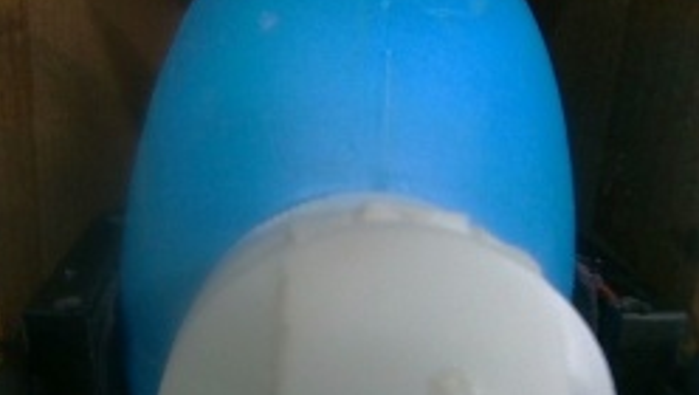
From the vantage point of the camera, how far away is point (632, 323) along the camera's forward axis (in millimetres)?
76

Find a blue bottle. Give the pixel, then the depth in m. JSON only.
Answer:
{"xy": [356, 97], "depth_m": 0.070}

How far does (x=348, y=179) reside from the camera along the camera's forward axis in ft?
0.23

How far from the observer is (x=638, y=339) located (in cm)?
7.6

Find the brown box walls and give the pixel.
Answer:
[15, 97]

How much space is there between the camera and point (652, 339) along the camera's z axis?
76 mm

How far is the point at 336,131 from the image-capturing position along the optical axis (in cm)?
6.9

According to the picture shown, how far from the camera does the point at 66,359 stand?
67mm

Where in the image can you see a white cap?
(384, 376)
